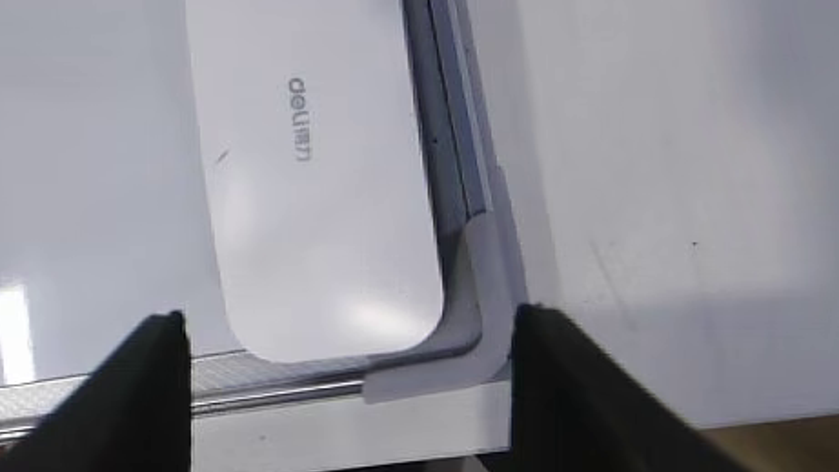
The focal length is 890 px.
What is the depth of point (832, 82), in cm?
25.2
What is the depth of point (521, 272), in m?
0.264
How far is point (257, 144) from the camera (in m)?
0.242
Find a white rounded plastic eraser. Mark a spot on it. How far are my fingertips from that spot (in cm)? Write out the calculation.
Where the fingertips would meet: at (345, 367), depth ≈ 12.1 cm
White rounded plastic eraser: at (310, 148), depth ≈ 23.9 cm
Forward = object depth - fingertip depth = 23.9 - 12.1 = 11.8 cm
Right of the fingertips ≈ -1.1 cm
Down from the fingertips ≈ -3.4 cm
Straight-line distance = sqrt(forward^2 + right^2 + down^2) = sqrt(11.8^2 + (-1.1)^2 + (-3.4)^2) = 12.3 cm
